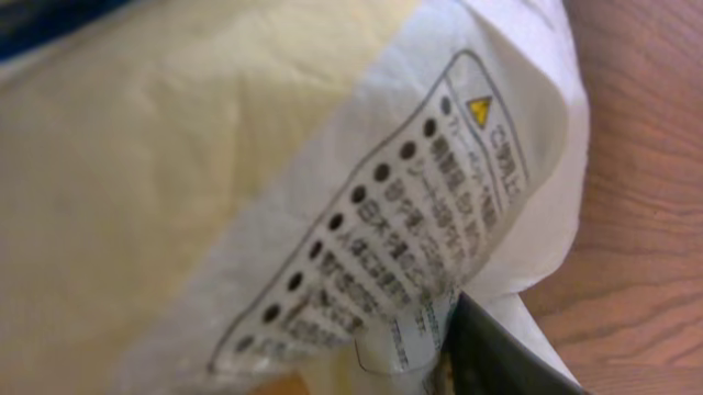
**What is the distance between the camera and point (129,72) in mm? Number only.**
69

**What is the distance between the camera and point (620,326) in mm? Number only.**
194

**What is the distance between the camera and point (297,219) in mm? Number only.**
71

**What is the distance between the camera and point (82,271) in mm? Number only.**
69

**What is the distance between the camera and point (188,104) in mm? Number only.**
69

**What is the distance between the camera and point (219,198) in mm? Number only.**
71

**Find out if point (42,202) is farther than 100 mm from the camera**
no

